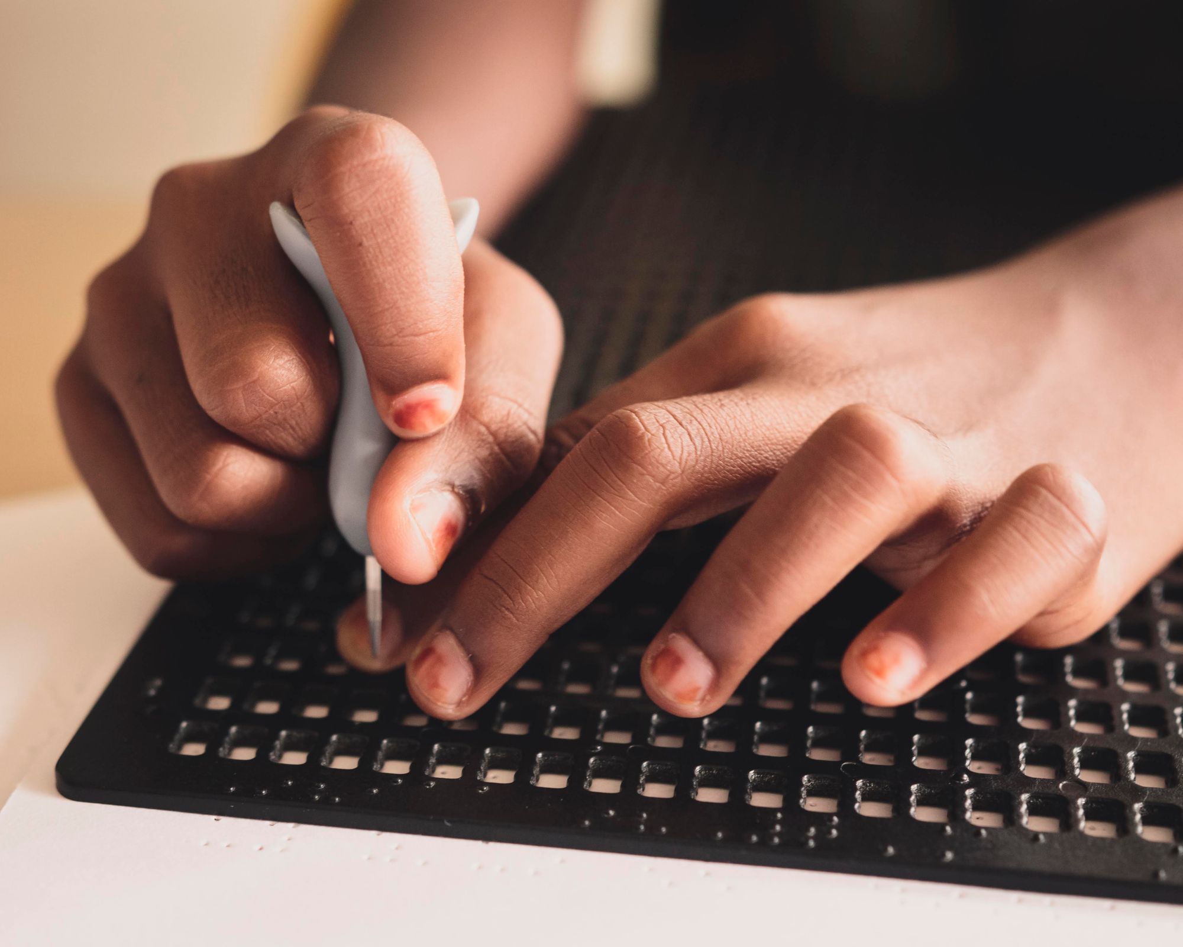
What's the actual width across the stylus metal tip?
about 2 mm

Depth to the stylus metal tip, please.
about 203 mm

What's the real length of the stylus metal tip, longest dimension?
about 12 mm

